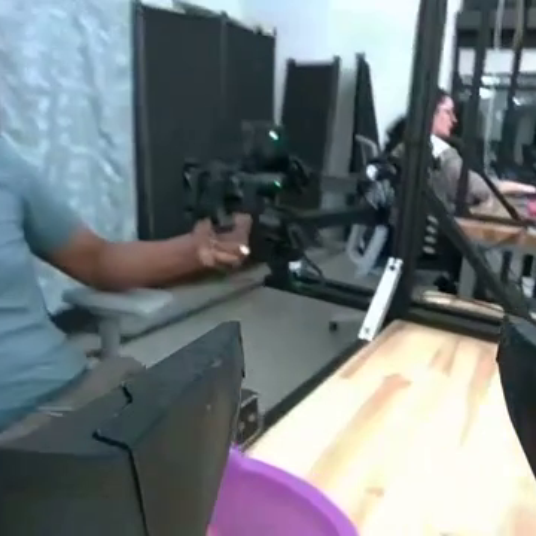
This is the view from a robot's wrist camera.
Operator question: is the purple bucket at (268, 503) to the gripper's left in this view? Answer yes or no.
Yes

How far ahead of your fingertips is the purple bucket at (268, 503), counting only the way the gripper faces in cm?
9.7

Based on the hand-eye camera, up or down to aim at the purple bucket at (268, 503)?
down

